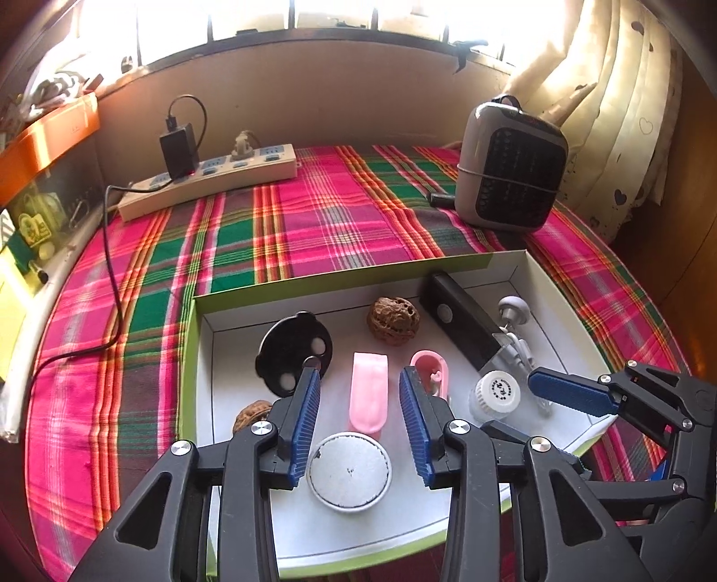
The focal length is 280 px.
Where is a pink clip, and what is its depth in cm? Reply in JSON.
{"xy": [369, 380], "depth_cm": 13.1}
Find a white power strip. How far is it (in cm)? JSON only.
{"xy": [269, 164], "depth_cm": 29.4}
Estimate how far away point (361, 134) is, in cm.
43.7
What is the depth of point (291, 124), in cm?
39.7
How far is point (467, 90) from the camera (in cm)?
38.9
